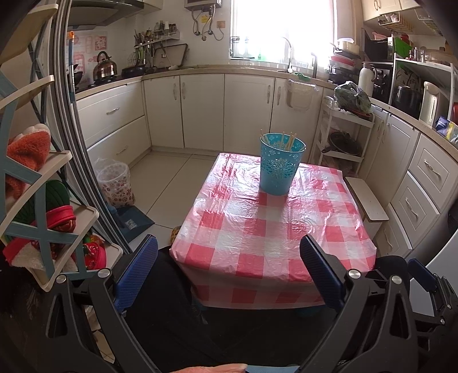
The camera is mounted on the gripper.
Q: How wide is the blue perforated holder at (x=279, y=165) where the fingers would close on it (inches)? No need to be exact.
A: approx. 4 inches
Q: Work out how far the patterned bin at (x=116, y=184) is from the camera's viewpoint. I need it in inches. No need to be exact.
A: approx. 35 inches
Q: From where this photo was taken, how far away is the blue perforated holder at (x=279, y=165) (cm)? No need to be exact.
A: approx. 46 centimeters
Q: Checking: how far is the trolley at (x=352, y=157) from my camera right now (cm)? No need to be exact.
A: approx. 101 centimeters
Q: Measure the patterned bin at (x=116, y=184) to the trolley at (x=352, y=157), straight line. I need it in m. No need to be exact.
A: approx. 1.55 meters
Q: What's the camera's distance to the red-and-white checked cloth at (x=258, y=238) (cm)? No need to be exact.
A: approx. 40 centimeters
